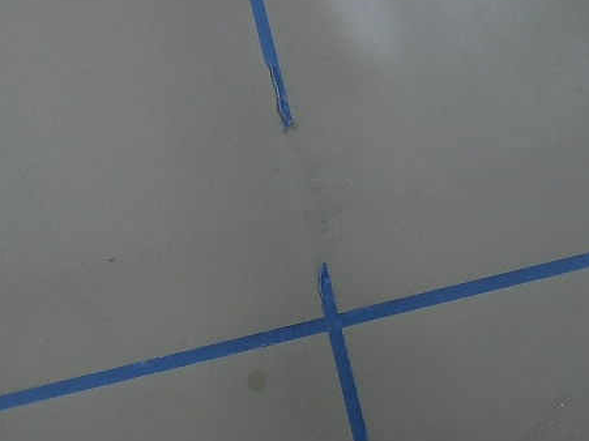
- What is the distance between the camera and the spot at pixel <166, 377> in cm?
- 42.4 cm
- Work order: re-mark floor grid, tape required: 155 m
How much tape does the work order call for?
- 155 m of tape
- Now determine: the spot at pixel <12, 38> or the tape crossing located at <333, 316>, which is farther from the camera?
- the spot at pixel <12, 38>
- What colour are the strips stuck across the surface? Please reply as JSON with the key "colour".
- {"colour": "blue"}
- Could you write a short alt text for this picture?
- Strips of tape cross on a plain grey surface, with a gap where one strip is broken.
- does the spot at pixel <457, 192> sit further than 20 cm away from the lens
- yes
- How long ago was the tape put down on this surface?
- The photo can't tell me when the tape was put down.
